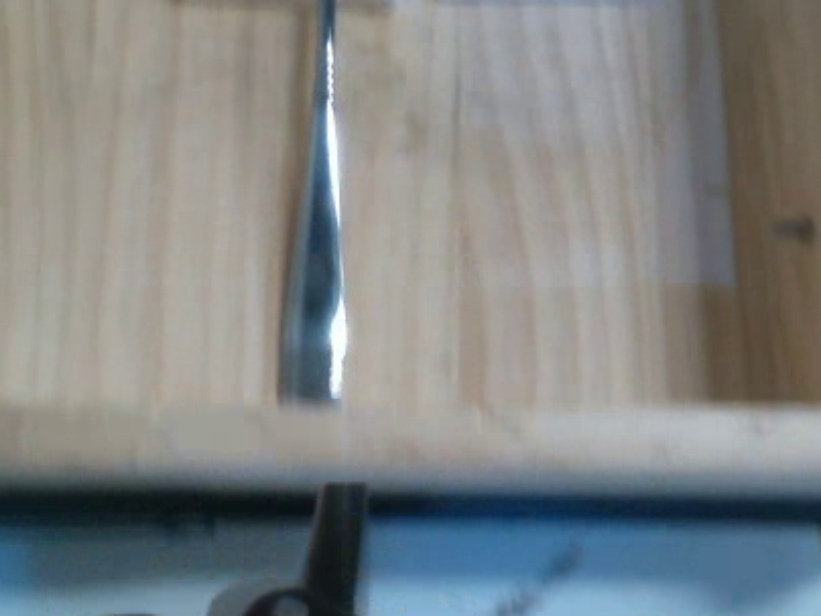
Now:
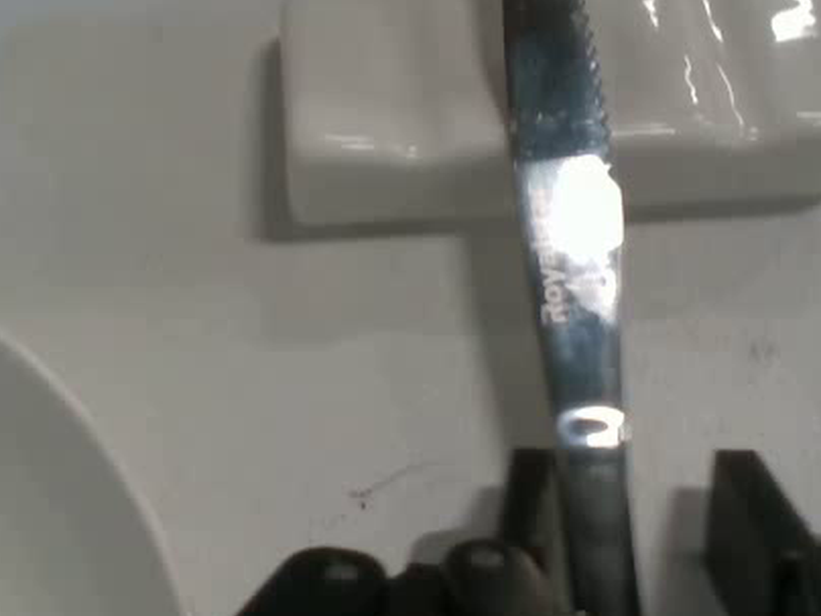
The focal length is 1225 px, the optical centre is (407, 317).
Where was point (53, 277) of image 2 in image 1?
out of view
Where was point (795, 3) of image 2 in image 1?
out of view
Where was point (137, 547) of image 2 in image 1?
out of view
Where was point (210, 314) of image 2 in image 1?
out of view
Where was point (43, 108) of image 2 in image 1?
out of view
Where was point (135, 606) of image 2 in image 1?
out of view
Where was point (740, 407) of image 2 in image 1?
out of view
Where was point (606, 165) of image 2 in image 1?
out of view
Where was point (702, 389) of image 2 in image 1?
out of view
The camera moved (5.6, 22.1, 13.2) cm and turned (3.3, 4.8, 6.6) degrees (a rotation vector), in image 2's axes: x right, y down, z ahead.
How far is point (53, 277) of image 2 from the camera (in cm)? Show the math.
Match in image 1: out of view, so can't triangulate
Depth by eye ~ 22.3 cm
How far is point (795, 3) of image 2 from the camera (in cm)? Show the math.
Match in image 1: out of view, so can't triangulate
Depth by eye ~ 23.7 cm
